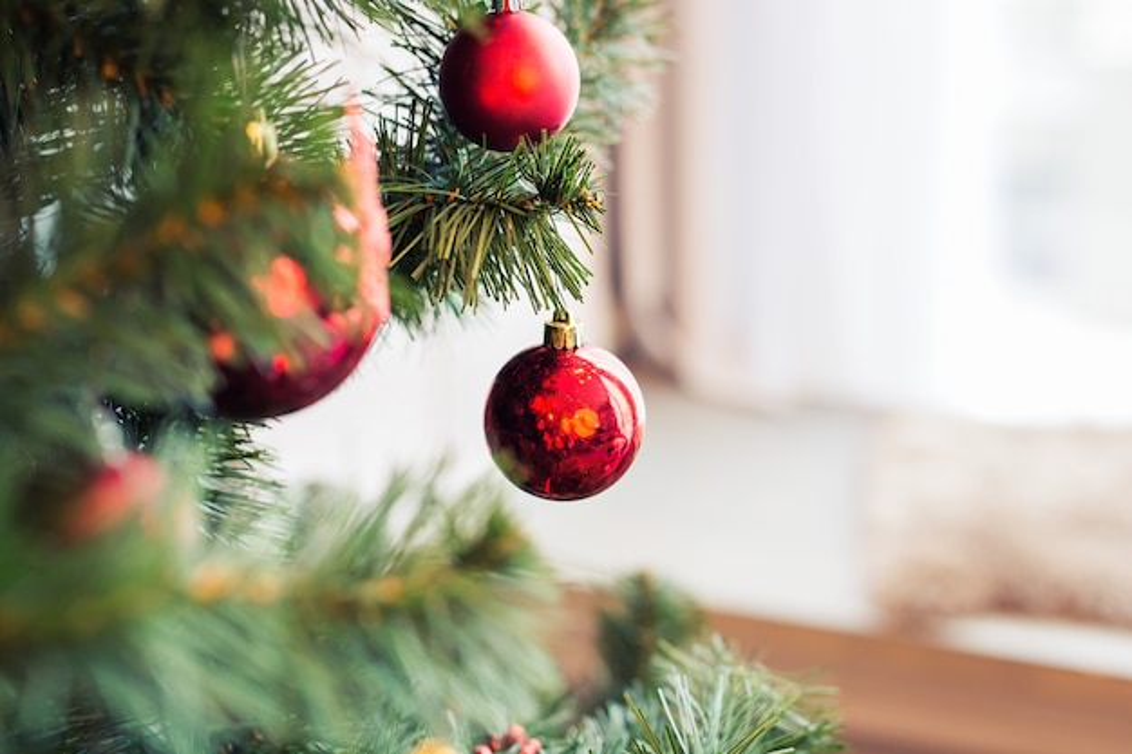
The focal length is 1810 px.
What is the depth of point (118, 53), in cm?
60.1
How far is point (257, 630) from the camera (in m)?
0.480
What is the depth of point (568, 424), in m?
0.714
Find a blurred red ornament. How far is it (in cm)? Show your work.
Location: (315, 311)
Opposite edges: (257, 416), (373, 145)
Size in pixels = sqrt((373 - 257)**2 + (416 - 145)**2) = 295 px
Physical size ~ 9.0 cm
Distance from the camera = focal length * physical size / size in pixels = 1810 * 9.0 / 295 = 55.2 cm
